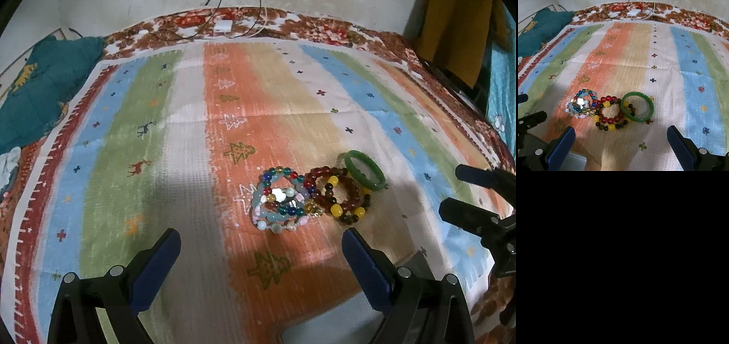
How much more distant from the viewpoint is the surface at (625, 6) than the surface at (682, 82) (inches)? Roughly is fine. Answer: Along the depth axis, the surface at (625, 6) lies beyond the surface at (682, 82) by 20 inches.
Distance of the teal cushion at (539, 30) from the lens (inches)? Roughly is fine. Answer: The teal cushion at (539, 30) has a depth from the camera of 22 inches.
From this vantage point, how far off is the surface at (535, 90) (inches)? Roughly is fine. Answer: The camera is separated from the surface at (535, 90) by 12 inches.
